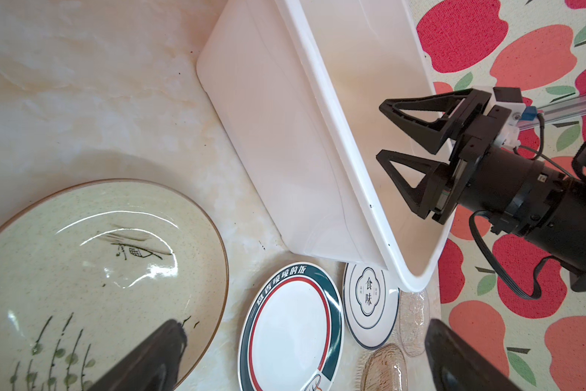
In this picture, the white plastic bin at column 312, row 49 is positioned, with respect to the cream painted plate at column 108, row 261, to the right.
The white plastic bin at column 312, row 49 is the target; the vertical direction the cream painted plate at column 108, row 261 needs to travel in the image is up.
